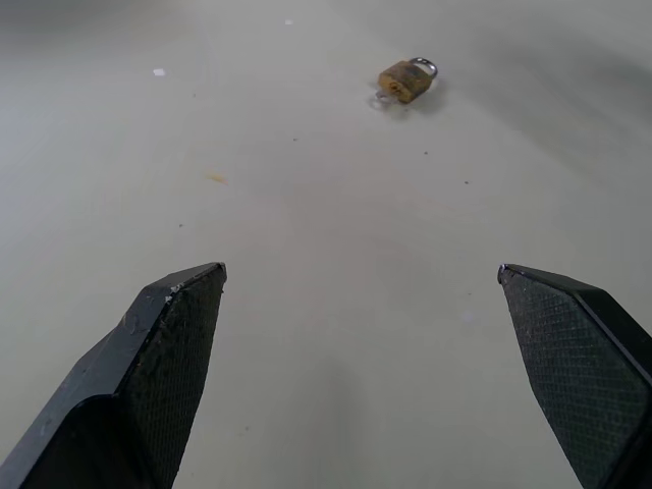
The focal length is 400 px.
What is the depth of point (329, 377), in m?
0.130
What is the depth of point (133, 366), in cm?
6.0
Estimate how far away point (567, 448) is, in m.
0.073
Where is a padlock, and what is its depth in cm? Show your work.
Location: (405, 80)
Opposite edges: (395, 64), (418, 96)
Apparent size = √((418 - 395)² + (96 - 64)²) = 39 px
Real size ≈ 2.4 cm
Depth = focal length · real size / apparent size = 400 · 2.4 / 39 = 24.6 cm
